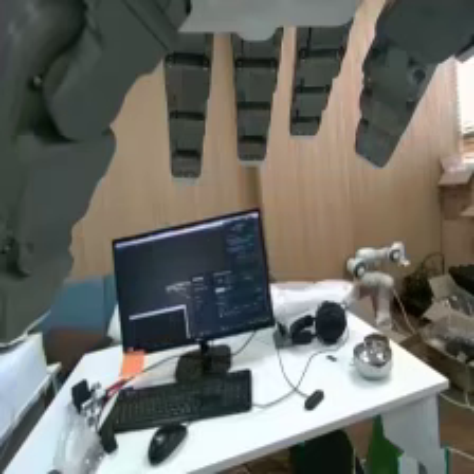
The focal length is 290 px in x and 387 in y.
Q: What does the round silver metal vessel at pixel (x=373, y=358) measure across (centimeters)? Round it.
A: Best guess: 10 cm.
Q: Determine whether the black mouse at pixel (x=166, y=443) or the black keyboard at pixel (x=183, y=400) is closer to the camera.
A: It looks like the black mouse is nearer.
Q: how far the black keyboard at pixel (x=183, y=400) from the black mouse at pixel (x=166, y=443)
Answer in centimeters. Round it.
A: 16 cm
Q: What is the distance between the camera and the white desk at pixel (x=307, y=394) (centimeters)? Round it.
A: 82 cm from the camera.
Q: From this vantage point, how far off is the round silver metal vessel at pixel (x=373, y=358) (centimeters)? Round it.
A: Depth: 84 cm.
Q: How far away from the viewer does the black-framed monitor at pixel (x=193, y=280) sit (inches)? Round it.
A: 40 in or so.
